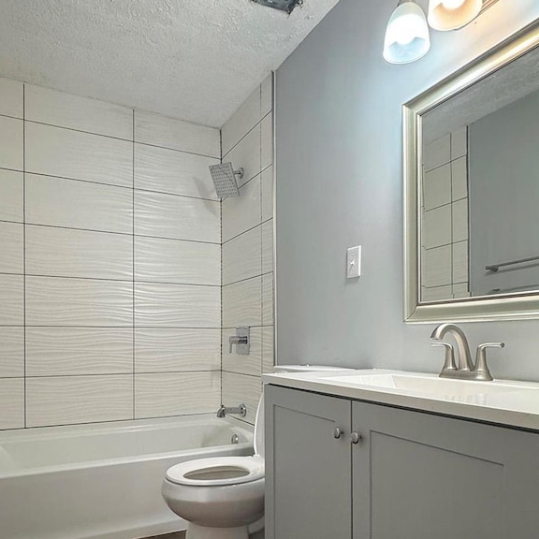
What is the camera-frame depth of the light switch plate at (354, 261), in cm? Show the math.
Opposite edges: (354, 246), (353, 280)
Real size across the view ≈ 13.2 cm
Size in pixels = sqrt((354 - 353)^2 + (280 - 246)^2) = 34 px
Focal length ≈ 470 px
Depth = focal length * real size / size in pixels = 470 * 13.2 / 34 = 182.5 cm
